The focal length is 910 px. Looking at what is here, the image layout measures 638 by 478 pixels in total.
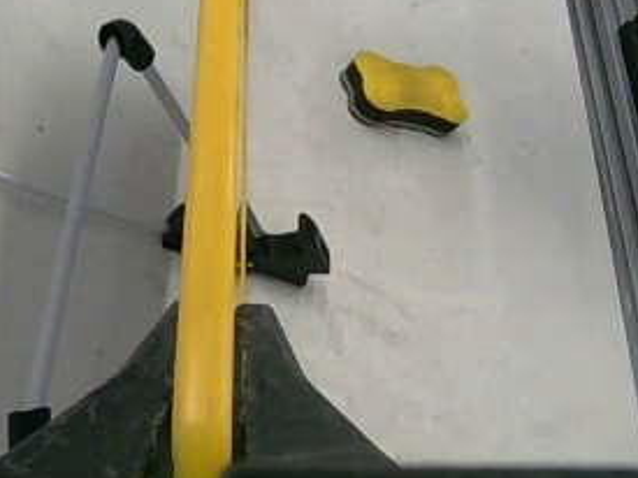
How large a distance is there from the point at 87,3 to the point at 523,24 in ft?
1.11

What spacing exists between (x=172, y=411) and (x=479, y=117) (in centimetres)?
49.4

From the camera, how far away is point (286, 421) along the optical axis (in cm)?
9.4

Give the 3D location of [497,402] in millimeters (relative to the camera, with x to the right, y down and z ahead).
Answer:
(85, 79, 447)

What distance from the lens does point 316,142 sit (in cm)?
47.5

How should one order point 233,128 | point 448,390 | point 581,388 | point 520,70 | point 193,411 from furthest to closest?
point 520,70, point 581,388, point 448,390, point 233,128, point 193,411

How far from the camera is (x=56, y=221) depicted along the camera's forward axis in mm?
368

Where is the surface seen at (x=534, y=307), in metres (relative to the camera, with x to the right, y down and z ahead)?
(0.115, 0.036, 0.498)

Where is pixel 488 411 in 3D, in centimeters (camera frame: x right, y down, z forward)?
(8.0, 8.2, 43.9)

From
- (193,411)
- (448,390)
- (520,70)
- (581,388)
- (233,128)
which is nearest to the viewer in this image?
(193,411)

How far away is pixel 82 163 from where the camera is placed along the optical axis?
38.3cm

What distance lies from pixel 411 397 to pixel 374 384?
20mm

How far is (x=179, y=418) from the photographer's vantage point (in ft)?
0.30

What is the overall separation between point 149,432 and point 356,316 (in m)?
0.34

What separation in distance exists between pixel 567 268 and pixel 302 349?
20.0 cm

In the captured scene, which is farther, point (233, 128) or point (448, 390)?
point (448, 390)

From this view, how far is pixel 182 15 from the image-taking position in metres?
0.47

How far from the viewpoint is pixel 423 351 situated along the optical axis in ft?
1.44

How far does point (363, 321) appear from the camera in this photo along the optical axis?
1.403 feet

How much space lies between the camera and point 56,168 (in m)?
0.38

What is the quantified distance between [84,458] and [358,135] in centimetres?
42.1
